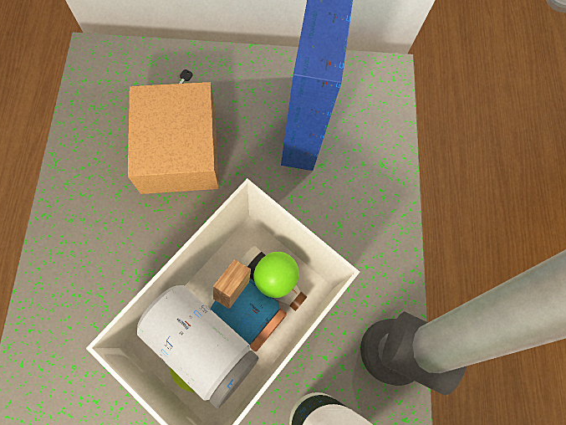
is the box at (x=172, y=138) closer than 10 inches to the camera
Return a boolean.
false
the depth at the jar at (x=196, y=344)? Report lengths in inches.
21.8 inches
Which of the block at (x=232, y=284) and the spot at pixel (x=410, y=306) is the camera farther from?
the spot at pixel (x=410, y=306)
Tell me how far into the scene the spot at pixel (x=111, y=399) sits, measured from the camera. Report lengths in inches.
27.5 inches
